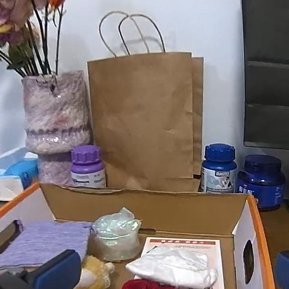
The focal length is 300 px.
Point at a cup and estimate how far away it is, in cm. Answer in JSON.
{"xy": [117, 239], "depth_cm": 35.1}
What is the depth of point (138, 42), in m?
0.53
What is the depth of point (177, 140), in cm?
50.2
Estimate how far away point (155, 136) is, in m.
0.50
